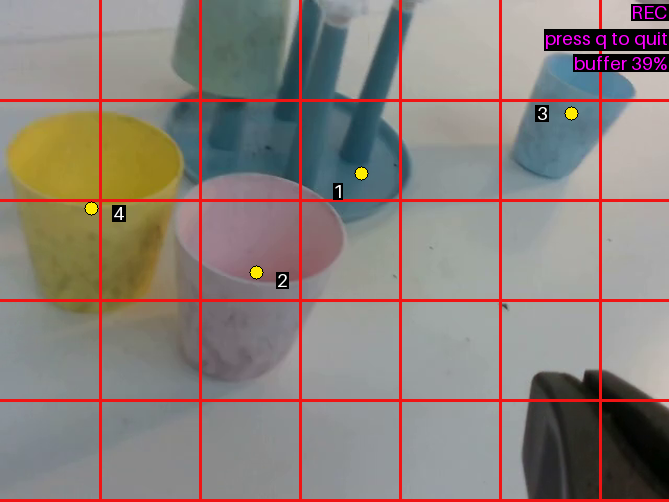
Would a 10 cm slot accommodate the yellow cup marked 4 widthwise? Yes.
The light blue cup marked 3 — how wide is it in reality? 6.7 cm.
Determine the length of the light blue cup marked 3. 10.5 cm.
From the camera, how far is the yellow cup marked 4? 27.8 cm.
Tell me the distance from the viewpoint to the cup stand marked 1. 49.3 cm.
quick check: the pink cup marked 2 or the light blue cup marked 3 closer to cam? The pink cup.
